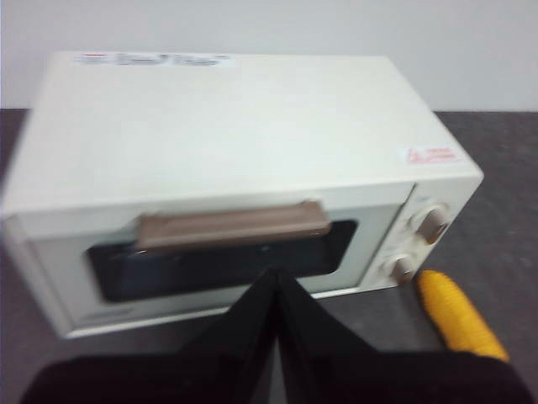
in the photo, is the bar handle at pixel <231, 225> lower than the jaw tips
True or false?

False

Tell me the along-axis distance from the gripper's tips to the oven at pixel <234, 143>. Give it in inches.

8.0 inches

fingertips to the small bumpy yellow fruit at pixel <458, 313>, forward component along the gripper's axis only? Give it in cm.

25.2 centimeters

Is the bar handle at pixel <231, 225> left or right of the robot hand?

Left

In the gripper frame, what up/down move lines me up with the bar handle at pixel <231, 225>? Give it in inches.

Down 1.5 inches

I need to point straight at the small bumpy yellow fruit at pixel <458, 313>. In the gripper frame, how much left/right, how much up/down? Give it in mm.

Right 203 millimeters / down 194 millimeters

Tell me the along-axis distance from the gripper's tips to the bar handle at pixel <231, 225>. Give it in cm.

13.7 centimeters

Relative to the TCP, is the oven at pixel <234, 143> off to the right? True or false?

False

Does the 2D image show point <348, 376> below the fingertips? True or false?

True

